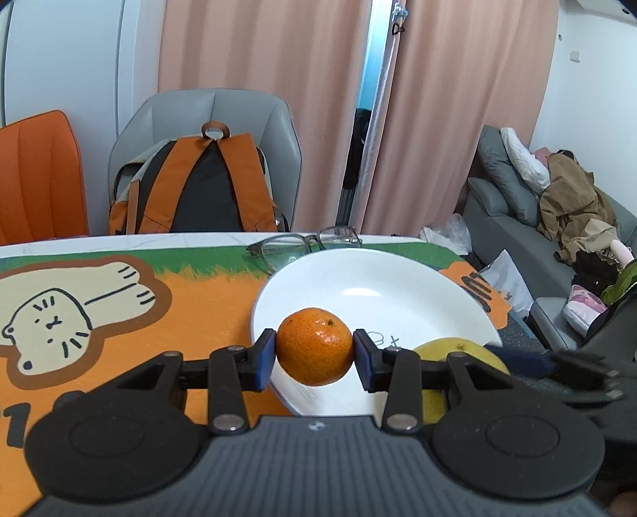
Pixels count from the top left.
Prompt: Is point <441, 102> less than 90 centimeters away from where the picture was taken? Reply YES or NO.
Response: NO.

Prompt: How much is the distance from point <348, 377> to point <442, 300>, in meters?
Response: 0.123 meters.

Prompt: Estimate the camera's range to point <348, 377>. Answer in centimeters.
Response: 21.0 centimeters.

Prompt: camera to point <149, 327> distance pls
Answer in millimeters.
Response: 223 millimeters.

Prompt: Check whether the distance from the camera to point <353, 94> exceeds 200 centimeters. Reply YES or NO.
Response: NO.

